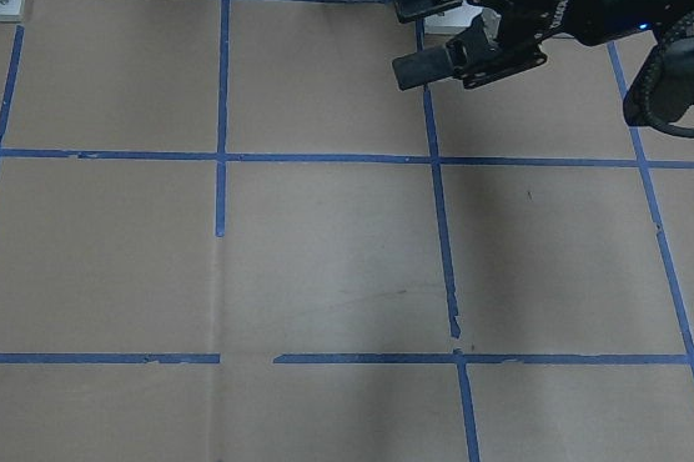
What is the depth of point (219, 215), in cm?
93.4
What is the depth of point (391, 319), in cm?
88.1
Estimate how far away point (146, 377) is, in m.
0.838
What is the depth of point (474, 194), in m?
0.959
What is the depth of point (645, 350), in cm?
87.5
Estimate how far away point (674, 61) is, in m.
0.476
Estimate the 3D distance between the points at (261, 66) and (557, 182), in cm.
36.7
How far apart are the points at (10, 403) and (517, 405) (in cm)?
48.5
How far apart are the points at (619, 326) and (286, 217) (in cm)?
36.2
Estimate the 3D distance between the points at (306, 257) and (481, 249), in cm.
19.0
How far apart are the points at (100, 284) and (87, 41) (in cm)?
32.1
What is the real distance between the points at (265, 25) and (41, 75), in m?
0.275
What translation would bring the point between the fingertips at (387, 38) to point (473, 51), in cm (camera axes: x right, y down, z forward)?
5.9, 0.3, 2.7
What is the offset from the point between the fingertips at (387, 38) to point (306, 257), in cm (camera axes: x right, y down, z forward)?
-4.3, 14.9, 36.8
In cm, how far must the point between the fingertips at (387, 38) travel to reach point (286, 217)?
41.3
